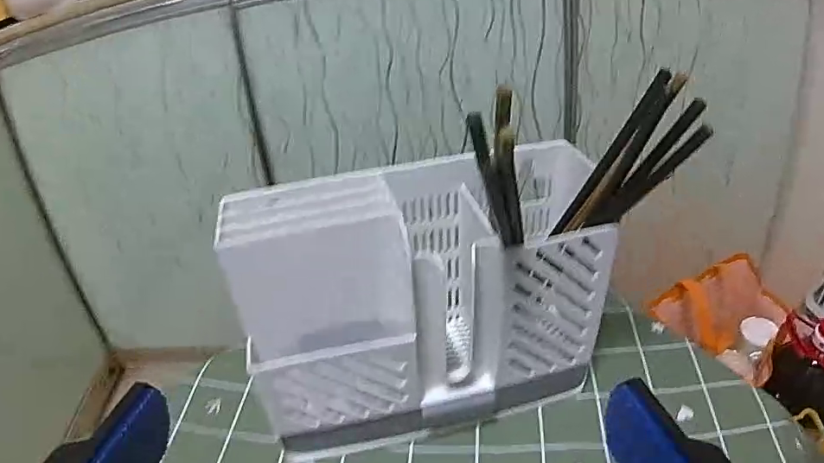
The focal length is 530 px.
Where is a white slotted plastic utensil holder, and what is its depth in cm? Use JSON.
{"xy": [501, 330], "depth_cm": 33.0}
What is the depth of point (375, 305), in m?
0.322
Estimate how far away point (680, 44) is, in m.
0.637
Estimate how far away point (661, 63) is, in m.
0.657
